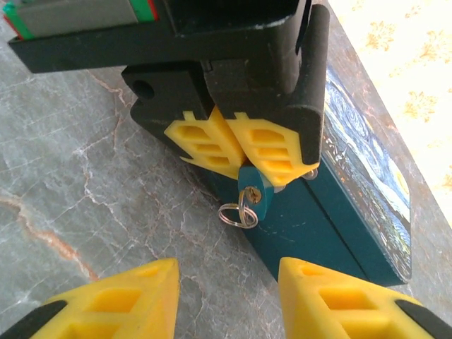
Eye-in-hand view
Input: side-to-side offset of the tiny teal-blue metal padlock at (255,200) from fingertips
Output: right 11 millimetres
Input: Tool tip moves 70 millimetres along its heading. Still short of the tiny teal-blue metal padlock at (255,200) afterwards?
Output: no
